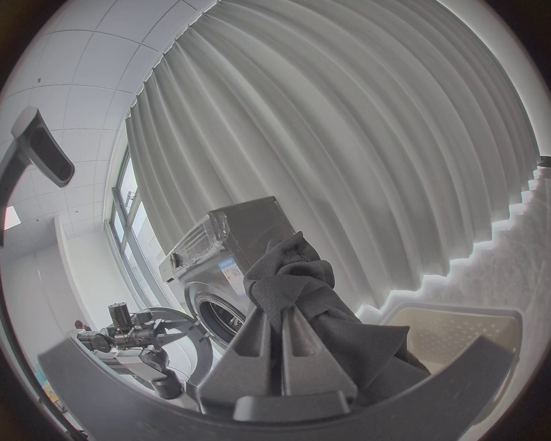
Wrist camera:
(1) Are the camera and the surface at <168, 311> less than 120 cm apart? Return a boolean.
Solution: True
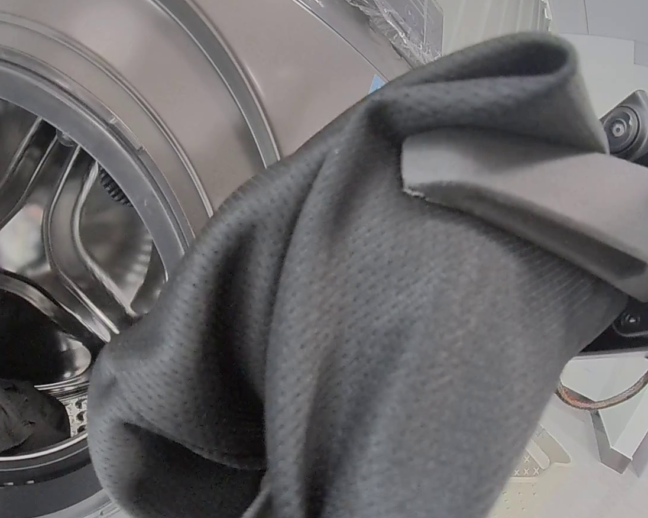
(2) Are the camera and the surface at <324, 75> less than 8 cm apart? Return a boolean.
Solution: False
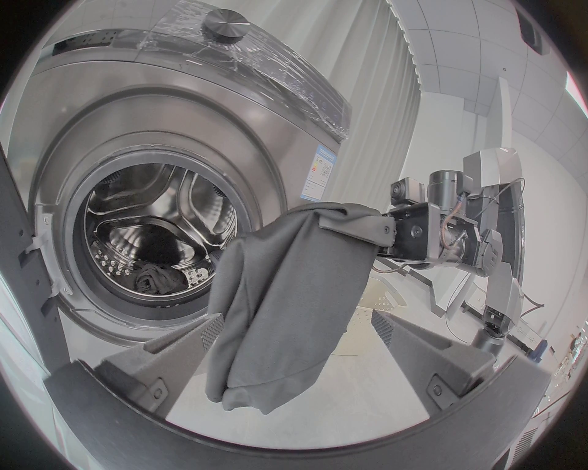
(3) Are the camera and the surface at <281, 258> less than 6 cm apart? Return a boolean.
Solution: False
